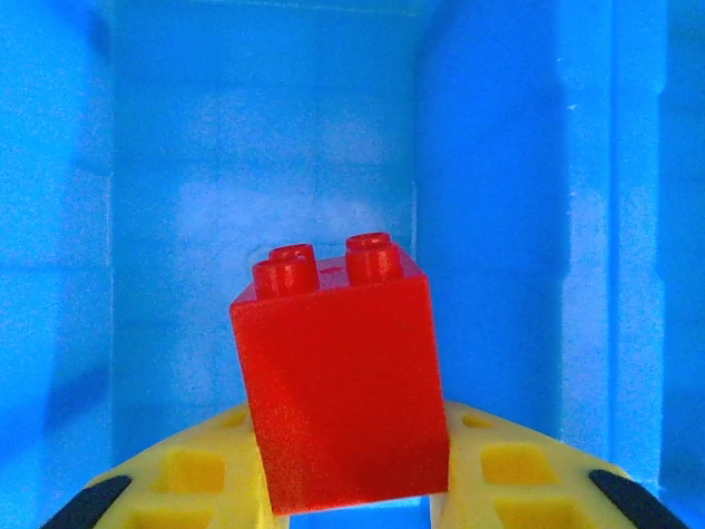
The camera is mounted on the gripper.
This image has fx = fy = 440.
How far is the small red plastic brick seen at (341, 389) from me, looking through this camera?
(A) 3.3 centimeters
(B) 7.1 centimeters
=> (B)
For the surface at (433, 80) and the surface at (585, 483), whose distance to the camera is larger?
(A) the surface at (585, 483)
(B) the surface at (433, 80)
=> (B)
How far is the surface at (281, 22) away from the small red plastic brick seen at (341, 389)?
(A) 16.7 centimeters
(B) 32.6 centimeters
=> (A)
